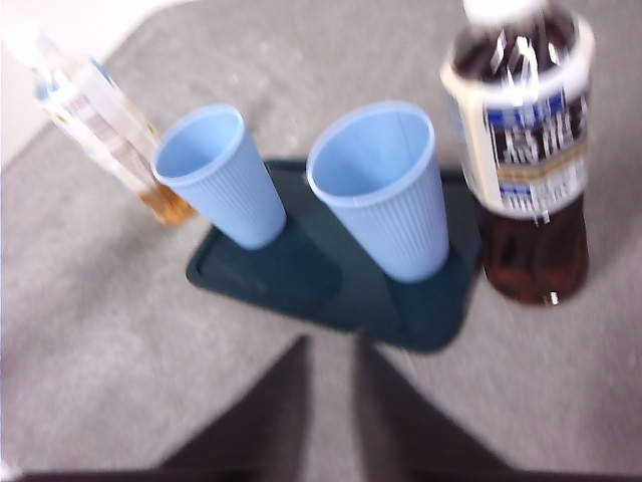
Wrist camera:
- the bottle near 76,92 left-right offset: 7.6in to the left.
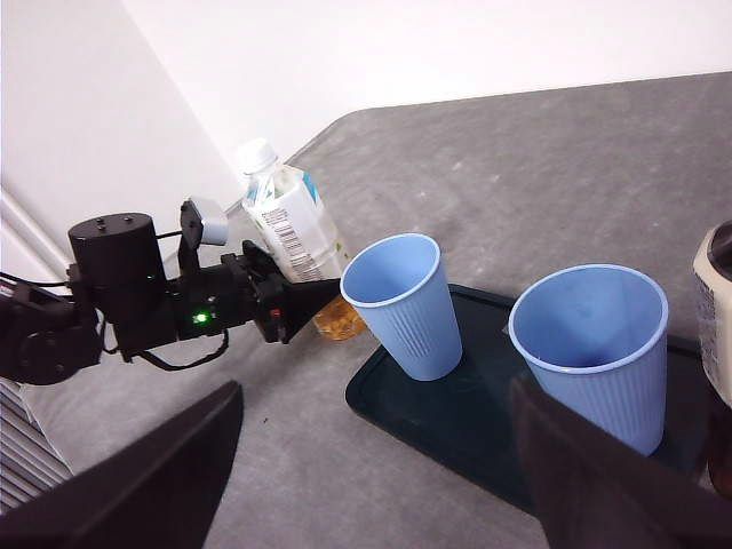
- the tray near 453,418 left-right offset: 2.3in to the right.
